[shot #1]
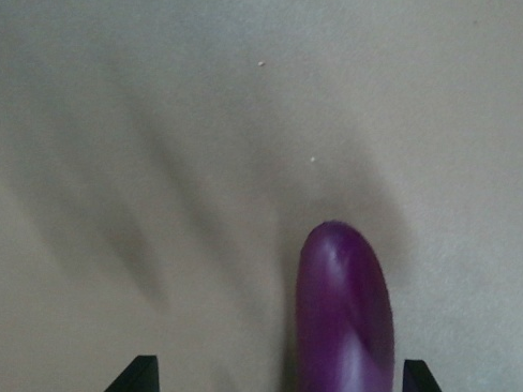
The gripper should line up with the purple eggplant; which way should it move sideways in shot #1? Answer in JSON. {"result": "right"}
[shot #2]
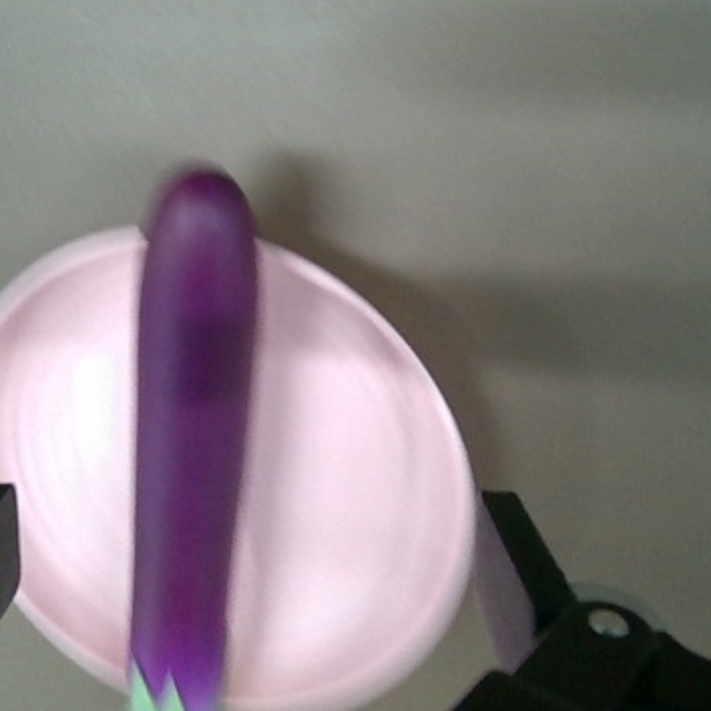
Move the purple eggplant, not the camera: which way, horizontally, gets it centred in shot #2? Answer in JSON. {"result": "right"}
